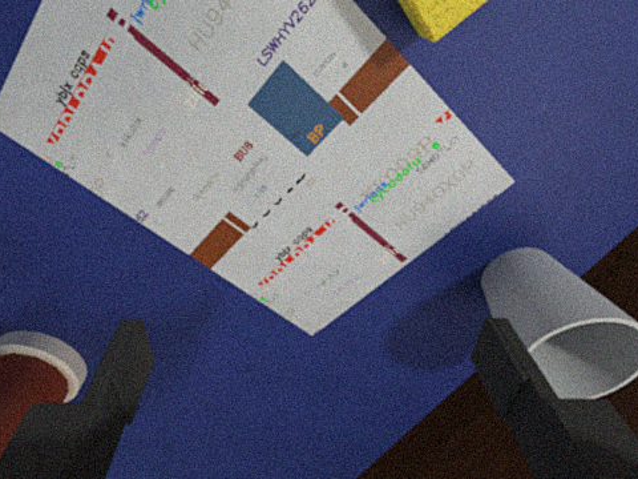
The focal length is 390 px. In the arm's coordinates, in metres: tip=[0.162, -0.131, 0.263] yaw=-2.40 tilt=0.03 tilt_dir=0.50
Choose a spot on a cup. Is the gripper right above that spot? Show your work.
Cup: at (560, 306)
Spot straight below the gripper: (308, 154)
Error right in the image ~ 0.157 m
Error up in the image ~ -0.068 m
Image right, in the arm's axes = (cos(yaw), sin(yaw)) = (cos(-2.40), sin(-2.40)) = (-0.737, -0.675)
Image up, in the arm's axes = (-sin(yaw), cos(yaw)) = (0.675, -0.737)
Move = error right * image right + error up * image up = 0.157 * (-0.737, -0.675) + (-0.068) * (0.675, -0.737) = (-0.162, -0.056) m
Goal = tip + move = (0.162, -0.131) + (-0.162, -0.056) = (0.000, -0.187) m
Length of the move = sqrt((-0.162)**2 + (-0.056)**2) = 0.171 m
Lined up (within 0.02 m)? 0.171 >= 0.02, so no
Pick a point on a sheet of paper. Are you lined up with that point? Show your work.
Sheet of paper: at (251, 139)
Spot straight below the gripper: (308, 154)
Error right in the image ~ -0.039 m
Error up in the image ~ 0.010 m
Image right, in the arm's axes = (cos(yaw), sin(yaw)) = (cos(-2.40), sin(-2.40)) = (-0.737, -0.675)
Image up, in the arm's axes = (-sin(yaw), cos(yaw)) = (0.675, -0.737)
Move = error right * image right + error up * image up = -0.039 * (-0.737, -0.675) + 0.010 * (0.675, -0.737) = (0.035, 0.019) m
Goal = tip + move = (0.162, -0.131) + (0.035, 0.019) = (0.197, -0.112) m
Length of the move = sqrt(0.035**2 + 0.019**2) = 0.040 m
Lined up (within 0.02 m)? 0.040 >= 0.02, so no
